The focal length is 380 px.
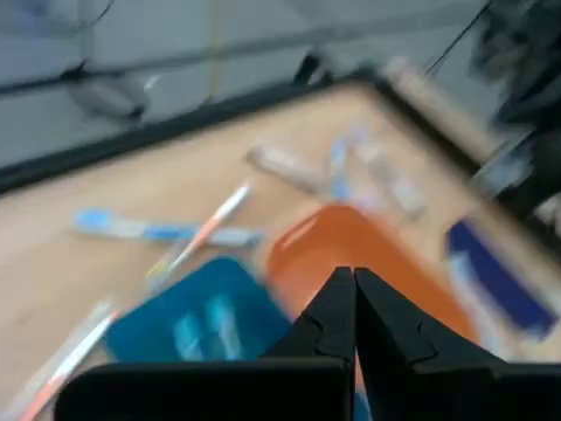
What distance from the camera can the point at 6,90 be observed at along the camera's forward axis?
1535mm

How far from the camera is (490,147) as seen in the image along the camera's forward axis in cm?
72.1

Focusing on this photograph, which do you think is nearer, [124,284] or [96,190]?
[124,284]

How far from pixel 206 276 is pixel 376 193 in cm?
30.9

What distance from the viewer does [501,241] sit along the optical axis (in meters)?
0.573

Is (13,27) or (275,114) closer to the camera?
(275,114)

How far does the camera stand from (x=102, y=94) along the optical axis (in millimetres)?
1647

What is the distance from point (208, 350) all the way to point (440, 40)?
373.3 centimetres

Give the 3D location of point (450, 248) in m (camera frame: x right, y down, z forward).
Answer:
(0.246, 0.055, 0.526)

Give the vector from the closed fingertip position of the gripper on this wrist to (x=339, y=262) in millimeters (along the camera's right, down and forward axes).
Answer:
(51, 42, 339)

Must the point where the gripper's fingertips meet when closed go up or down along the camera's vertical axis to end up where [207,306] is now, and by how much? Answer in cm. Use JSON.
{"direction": "down", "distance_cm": 7.0}

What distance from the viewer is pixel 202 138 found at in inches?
20.03

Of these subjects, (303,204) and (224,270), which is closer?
(224,270)

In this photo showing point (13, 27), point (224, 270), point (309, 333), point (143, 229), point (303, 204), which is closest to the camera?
point (309, 333)

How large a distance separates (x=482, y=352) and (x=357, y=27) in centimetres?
330.5

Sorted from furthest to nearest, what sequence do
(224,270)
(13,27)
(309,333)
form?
(13,27)
(224,270)
(309,333)

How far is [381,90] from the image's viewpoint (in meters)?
0.710

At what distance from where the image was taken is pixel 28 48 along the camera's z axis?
1.710 metres

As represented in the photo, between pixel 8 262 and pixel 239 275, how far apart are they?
7.89 inches

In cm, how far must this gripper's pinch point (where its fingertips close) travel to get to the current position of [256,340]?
28.0

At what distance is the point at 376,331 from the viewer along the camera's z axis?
75 millimetres

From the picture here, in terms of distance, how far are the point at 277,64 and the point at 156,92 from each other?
0.801 m

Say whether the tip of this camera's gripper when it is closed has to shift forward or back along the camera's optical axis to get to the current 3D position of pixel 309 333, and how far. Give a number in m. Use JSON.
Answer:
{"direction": "back", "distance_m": 0.041}

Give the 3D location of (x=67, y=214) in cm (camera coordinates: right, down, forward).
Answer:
(-20.9, 0.4, 39.1)

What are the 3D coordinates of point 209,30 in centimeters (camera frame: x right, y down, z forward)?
(-40.7, -104.6, 225.3)

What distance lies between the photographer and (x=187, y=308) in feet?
1.148

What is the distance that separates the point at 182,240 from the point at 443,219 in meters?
0.387
